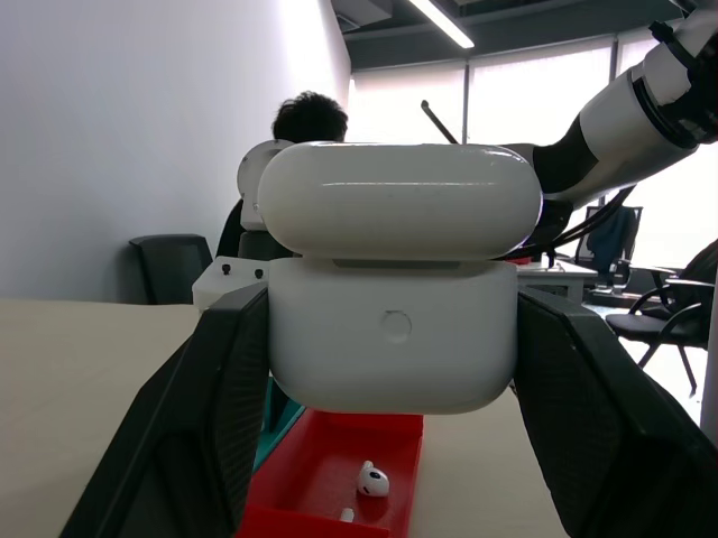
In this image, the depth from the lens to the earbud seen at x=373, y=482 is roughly 29.6 centimetres.
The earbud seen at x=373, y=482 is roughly 2.1 centimetres across.
